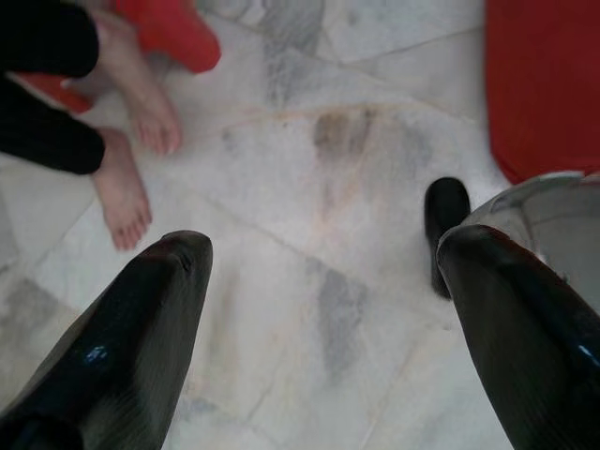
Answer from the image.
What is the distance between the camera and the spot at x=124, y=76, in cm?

53.8 cm.

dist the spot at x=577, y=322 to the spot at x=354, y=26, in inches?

26.6 in.

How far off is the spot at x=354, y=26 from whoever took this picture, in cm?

63.9 cm.

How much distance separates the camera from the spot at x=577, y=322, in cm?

6.0 cm.

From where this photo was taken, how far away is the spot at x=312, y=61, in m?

0.650 m.

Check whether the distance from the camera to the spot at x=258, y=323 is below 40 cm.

No.

